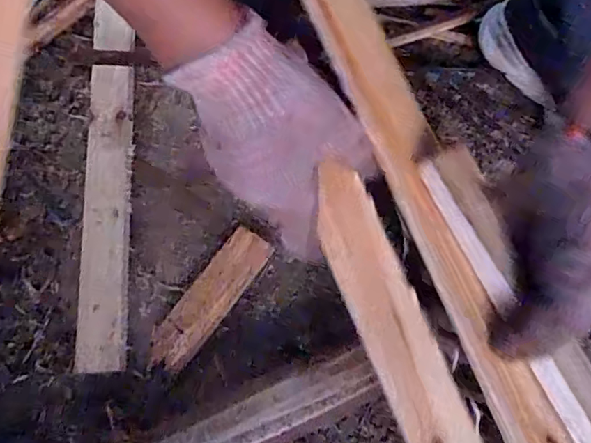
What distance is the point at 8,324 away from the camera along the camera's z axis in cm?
50.7

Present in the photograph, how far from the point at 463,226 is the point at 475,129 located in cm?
27.9

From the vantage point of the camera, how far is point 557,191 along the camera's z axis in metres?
0.286

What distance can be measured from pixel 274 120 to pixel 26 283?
0.354m

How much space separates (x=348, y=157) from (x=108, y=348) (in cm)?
29.1

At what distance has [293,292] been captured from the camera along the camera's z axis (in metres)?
0.502

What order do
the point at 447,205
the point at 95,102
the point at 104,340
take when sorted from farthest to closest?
1. the point at 95,102
2. the point at 104,340
3. the point at 447,205

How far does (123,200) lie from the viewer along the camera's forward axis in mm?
522

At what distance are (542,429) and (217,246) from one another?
0.330 meters

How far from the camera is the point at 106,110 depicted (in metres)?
0.550

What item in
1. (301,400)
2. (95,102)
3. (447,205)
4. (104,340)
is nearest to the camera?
(447,205)

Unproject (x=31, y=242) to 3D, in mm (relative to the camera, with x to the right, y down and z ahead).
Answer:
(-267, 21, 533)

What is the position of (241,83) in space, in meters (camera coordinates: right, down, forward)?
(-0.031, -0.078, 0.297)

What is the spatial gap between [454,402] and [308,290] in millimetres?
204

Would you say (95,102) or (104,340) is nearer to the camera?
(104,340)

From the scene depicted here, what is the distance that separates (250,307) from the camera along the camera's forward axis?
0.502 m

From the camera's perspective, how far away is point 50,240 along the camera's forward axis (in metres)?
0.534

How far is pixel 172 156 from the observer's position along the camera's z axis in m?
0.567

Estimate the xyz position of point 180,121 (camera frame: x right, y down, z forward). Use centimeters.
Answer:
(-12.9, -11.2, 58.9)

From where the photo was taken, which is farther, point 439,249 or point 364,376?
point 364,376

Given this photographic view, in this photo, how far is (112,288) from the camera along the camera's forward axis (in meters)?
0.491

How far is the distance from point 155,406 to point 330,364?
163 millimetres
